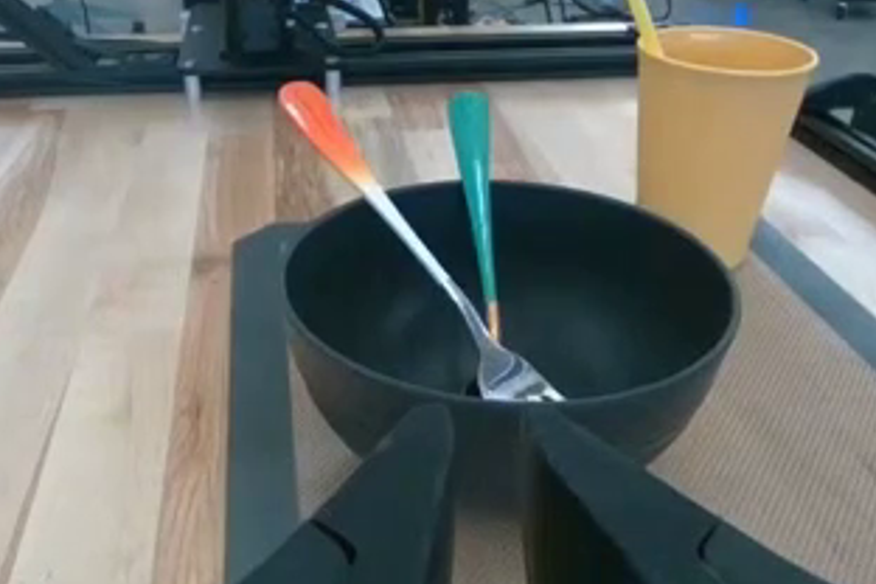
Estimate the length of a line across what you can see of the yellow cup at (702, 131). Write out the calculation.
Actual span ~ 6.7 cm
Edge pixels: (638, 107), (778, 159)
Span in pixels = sqrt((778 - 638)**2 + (159 - 107)**2) = 149 px
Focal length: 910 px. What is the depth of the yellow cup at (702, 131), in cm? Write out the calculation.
Distance = focal length * actual span / span in pixels = 910 * 6.7 / 149 = 40.9 cm
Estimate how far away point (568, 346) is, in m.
0.346
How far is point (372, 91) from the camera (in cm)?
69.8
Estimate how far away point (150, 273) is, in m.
0.443
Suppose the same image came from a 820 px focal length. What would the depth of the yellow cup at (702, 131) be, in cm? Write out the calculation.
Distance = focal length * actual span / span in pixels = 820 * 6.7 / 149 = 36.9 cm
